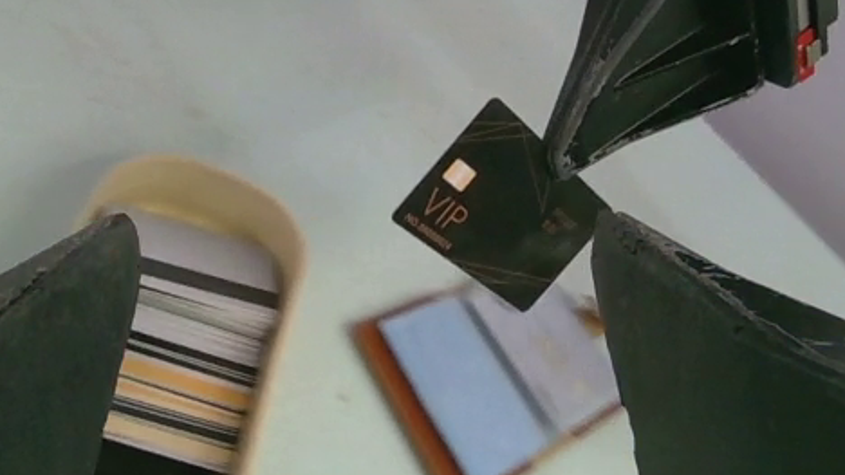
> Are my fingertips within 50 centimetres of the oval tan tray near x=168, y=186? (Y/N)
Y.
